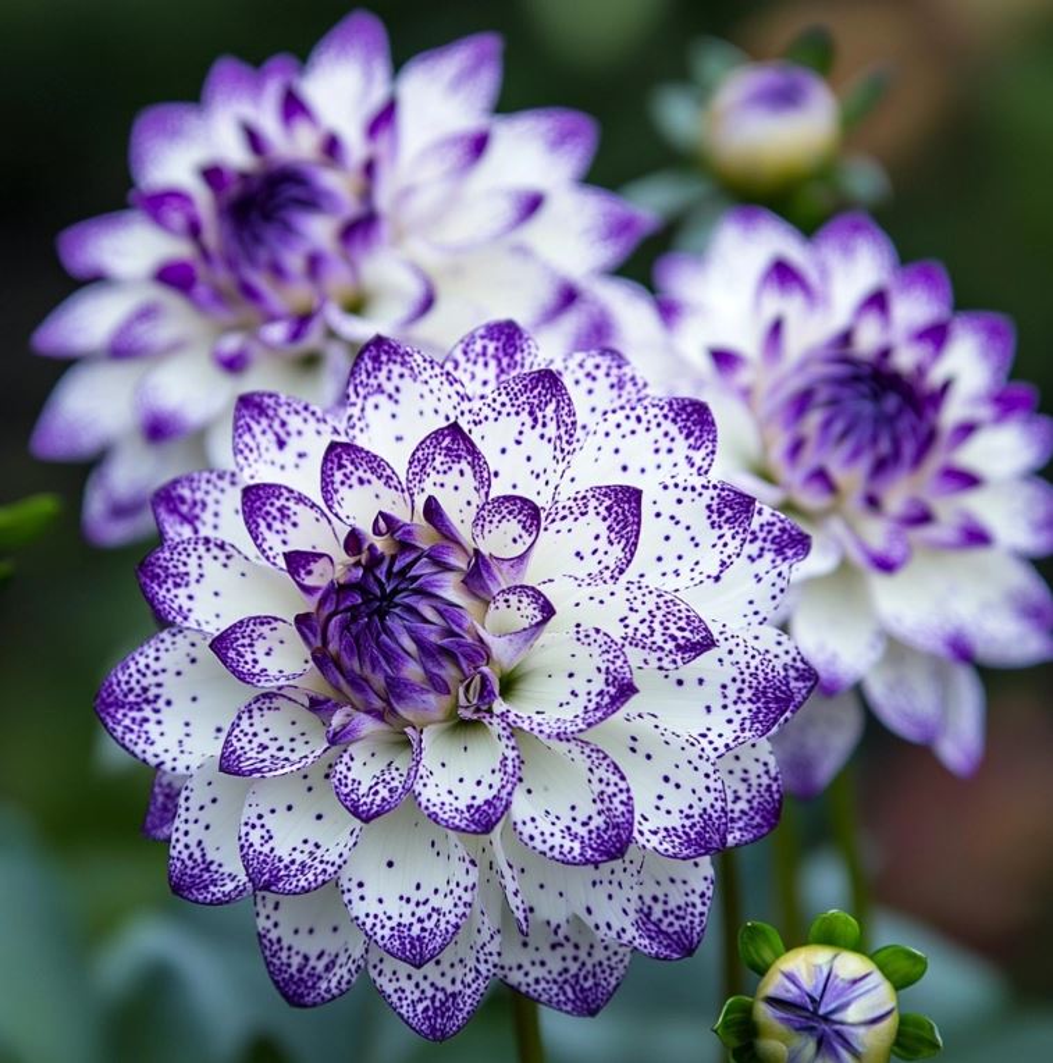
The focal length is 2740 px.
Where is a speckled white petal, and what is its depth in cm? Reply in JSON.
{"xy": [728, 689], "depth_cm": 38.3}
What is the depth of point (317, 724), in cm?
39.1
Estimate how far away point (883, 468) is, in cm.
45.8
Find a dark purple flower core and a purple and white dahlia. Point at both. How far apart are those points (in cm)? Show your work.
Dark purple flower core: pixel (399, 626), depth ≈ 38.0 cm
Purple and white dahlia: pixel (465, 679), depth ≈ 38.7 cm
Gap across the image ≈ 1.2 cm
Depth gap = 38.7 - 38.0 = 0.7 cm
Total distance = sqrt(gap across the image^2 + depth gap^2) = sqrt(1.2^2 + 0.7^2) = 1.4 cm
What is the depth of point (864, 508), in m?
0.459
